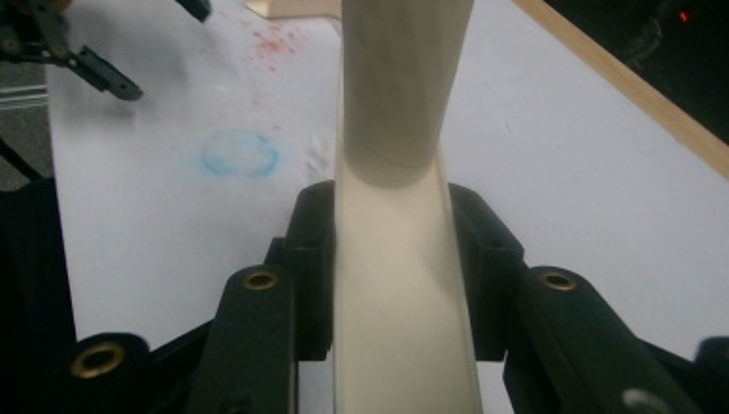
* **distance from camera to the brush handle at pixel x=405, y=290:** 8.3 cm
* **pixel x=165, y=87 compared to pixel x=135, y=324, nearer:** Pixel x=135, y=324
* **distance camera to pixel x=624, y=239:** 30.0 cm
* **distance between the brush handle at pixel x=405, y=290 and pixel x=135, y=324:** 16.7 cm
* **estimated depth of pixel x=563, y=286:** 7.3 cm
* **closest to lens, pixel x=220, y=40 or pixel x=552, y=250:** Pixel x=552, y=250
